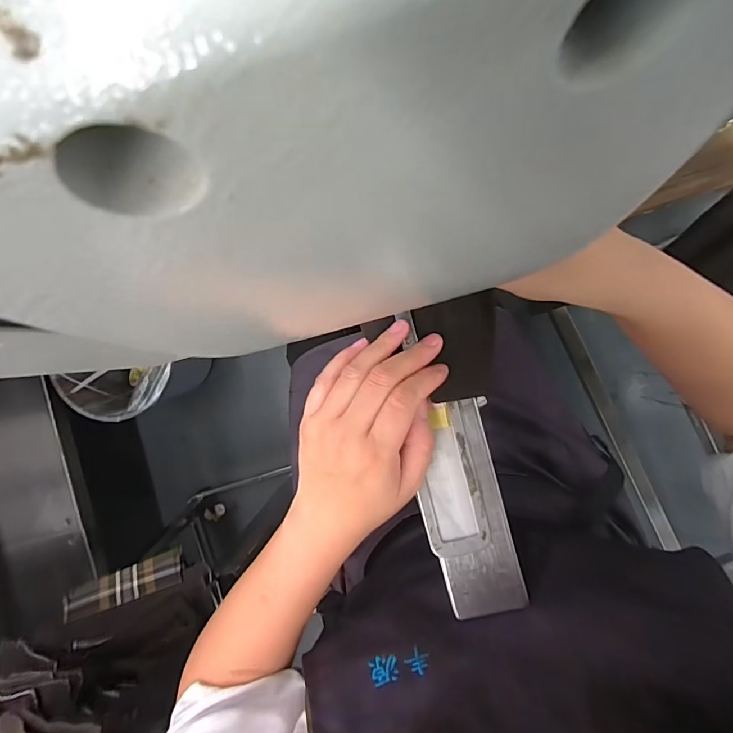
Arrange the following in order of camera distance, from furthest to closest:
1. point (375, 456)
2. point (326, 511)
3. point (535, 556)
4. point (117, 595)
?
1. point (117, 595)
2. point (535, 556)
3. point (326, 511)
4. point (375, 456)

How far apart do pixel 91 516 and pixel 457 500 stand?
0.929m

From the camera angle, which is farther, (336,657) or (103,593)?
(103,593)

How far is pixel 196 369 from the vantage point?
3.664 ft

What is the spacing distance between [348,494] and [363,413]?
0.050 meters

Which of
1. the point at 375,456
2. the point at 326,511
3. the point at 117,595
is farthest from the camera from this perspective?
the point at 117,595

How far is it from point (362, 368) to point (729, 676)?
23.4 centimetres

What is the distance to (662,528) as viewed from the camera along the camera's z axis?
90.8cm

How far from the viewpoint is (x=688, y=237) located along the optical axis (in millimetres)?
578

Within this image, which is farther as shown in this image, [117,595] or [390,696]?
[117,595]

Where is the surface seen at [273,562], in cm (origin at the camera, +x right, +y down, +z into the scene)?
(-6.5, 13.7, 30.4)

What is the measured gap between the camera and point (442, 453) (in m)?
0.289

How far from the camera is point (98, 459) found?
3.759 feet

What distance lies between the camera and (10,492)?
0.892 m

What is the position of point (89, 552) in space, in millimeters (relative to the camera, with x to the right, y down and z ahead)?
(-570, 382, 895)

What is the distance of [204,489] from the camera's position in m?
1.123

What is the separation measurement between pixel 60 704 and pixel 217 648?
23.2cm

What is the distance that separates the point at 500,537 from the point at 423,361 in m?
0.129

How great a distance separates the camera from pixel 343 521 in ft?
0.871

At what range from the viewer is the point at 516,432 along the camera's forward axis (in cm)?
49.5

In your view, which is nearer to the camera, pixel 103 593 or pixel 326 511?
pixel 326 511

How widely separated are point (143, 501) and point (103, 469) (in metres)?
0.171

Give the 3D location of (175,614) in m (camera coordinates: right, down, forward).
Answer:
(-0.230, 0.298, 0.525)
